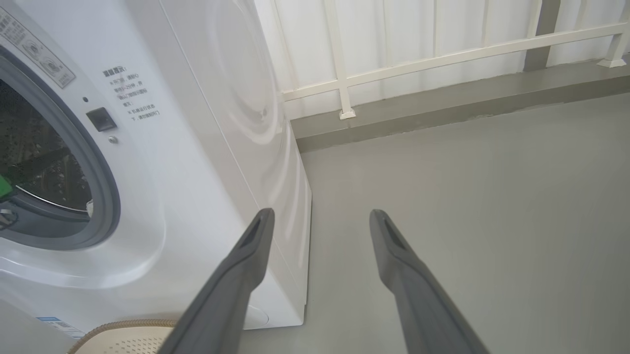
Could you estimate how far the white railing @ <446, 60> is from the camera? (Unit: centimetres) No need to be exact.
I'd estimate 99cm.

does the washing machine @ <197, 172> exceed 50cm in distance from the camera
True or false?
false

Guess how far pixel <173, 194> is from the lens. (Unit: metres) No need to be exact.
Close to 0.28m.

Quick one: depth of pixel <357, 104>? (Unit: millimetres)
Somewhere near 1247mm.

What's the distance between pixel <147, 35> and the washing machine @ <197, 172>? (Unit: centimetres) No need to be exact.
Looks like 13cm.

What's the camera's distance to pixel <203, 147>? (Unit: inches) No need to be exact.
About 10in.

